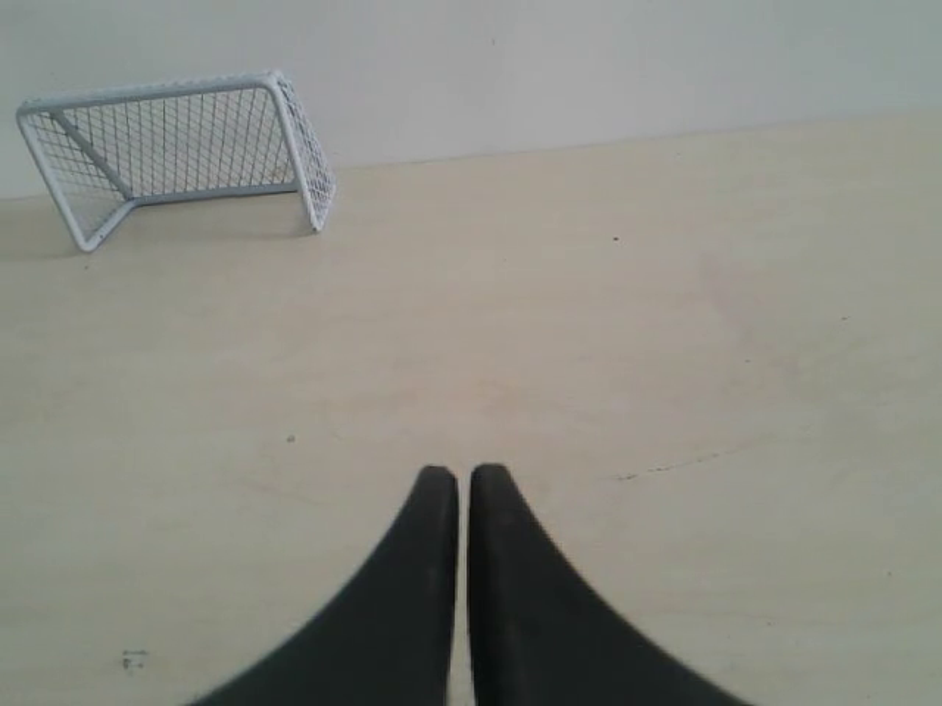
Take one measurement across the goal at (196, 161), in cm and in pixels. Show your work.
True size: about 21.9 cm
Opposite edges: (43, 178), (321, 149)
Size in the image = sqrt((321 - 43)^2 + (178 - 149)^2) = 280 px
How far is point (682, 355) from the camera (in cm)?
41.6
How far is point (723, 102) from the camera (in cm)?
65.4
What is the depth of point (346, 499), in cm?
35.7
